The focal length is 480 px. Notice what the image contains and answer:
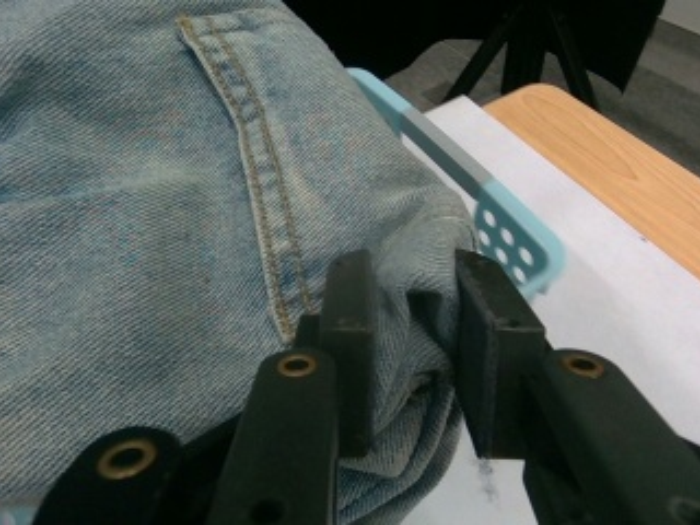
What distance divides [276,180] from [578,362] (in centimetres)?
9.3

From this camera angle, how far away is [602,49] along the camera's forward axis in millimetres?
1163

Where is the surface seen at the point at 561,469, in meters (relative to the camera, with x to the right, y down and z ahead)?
(0.029, 0.029, 0.065)

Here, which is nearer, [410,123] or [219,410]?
[219,410]

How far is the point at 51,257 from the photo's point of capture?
0.103m

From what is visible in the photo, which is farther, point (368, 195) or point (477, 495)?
point (477, 495)

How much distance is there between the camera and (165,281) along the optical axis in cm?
10.7

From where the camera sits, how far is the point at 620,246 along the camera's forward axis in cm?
31.2

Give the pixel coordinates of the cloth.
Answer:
(125, 219)

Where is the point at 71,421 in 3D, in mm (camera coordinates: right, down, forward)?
(-50, 29, 87)

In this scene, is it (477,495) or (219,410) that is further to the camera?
(477,495)

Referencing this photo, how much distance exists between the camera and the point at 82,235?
0.108m

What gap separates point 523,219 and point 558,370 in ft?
0.585

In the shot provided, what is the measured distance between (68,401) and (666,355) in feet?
0.964

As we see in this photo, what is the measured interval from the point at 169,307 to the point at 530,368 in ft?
0.240

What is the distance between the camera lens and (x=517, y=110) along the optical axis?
439mm

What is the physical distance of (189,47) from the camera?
0.153 meters

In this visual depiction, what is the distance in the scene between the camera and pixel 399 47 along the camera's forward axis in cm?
113.9

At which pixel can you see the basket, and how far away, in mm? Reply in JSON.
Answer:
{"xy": [510, 243], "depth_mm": 243}
